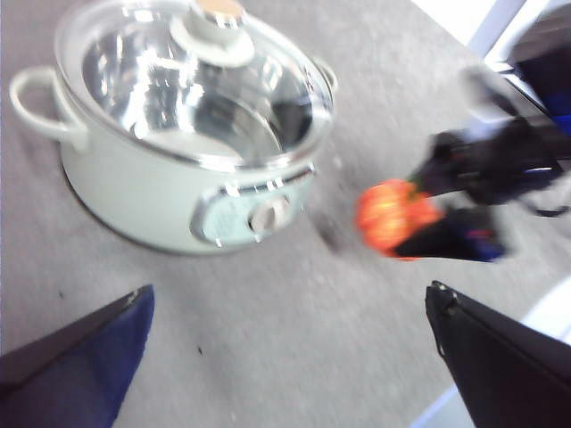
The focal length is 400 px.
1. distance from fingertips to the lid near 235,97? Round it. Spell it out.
Fifteen inches.
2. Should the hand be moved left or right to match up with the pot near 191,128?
Left.
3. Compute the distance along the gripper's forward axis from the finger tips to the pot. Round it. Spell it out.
Fifteen inches.
